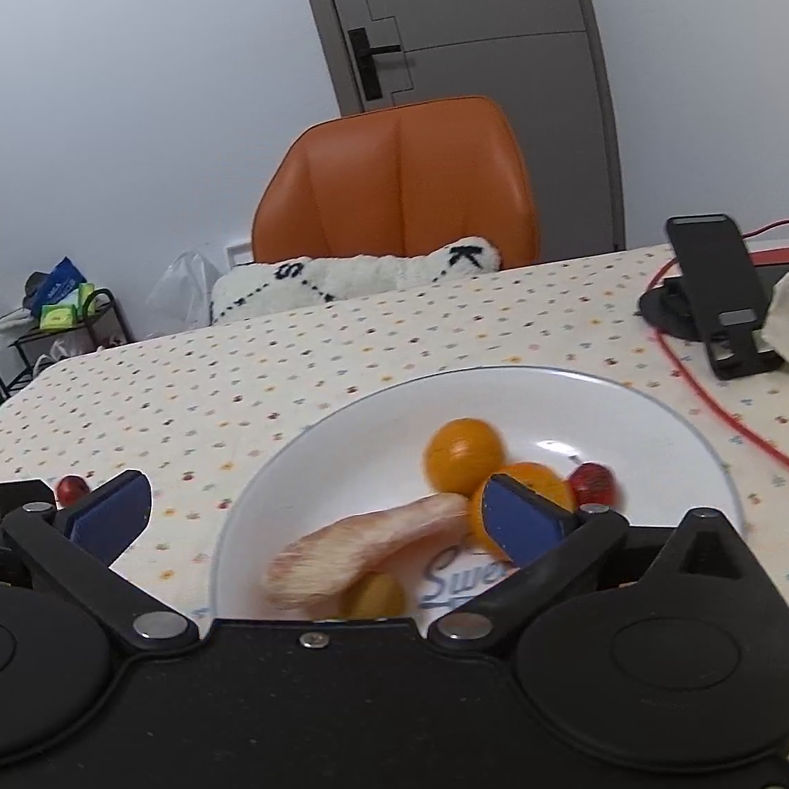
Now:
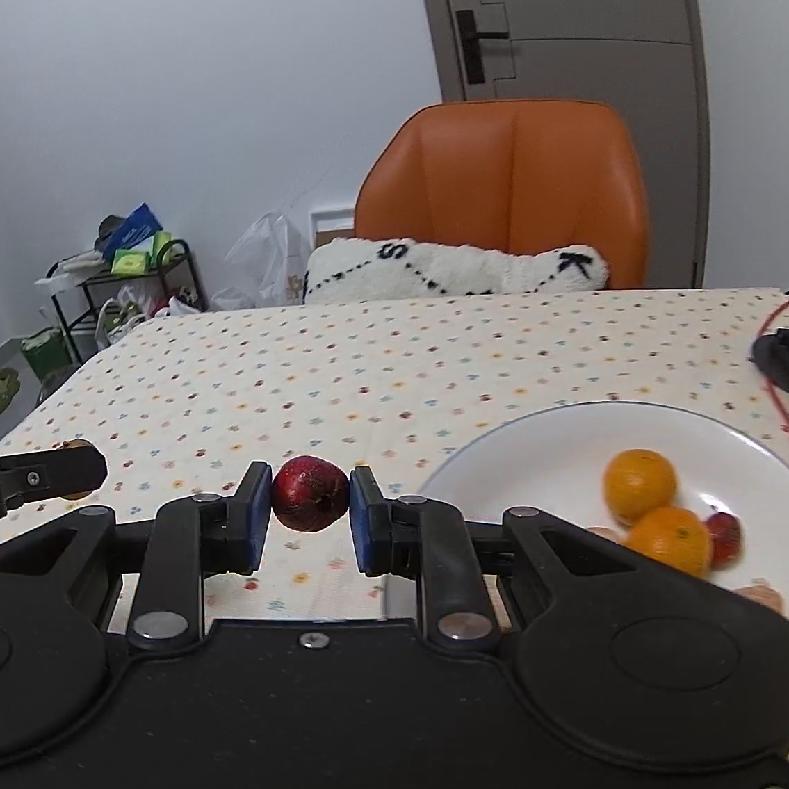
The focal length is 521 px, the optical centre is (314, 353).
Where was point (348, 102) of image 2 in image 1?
[251, 134]
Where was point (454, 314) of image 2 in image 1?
[330, 318]
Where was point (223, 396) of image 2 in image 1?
[113, 421]
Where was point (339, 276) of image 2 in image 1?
[241, 302]
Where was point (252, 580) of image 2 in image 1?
[125, 581]
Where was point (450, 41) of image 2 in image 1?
[345, 61]
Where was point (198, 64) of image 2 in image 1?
[104, 113]
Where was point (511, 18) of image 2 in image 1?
[402, 30]
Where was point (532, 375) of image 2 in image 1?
[400, 363]
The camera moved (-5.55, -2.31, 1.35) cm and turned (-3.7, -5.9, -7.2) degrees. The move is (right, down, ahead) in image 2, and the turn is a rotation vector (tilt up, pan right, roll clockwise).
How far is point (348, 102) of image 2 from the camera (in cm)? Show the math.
Same point in image 1: (251, 134)
Lens distortion: too large to triangulate
Estimated depth ≈ 151.8 cm
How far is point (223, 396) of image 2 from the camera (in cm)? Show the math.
Same point in image 1: (113, 421)
Lens distortion: too large to triangulate
Estimated depth ≈ 40.7 cm
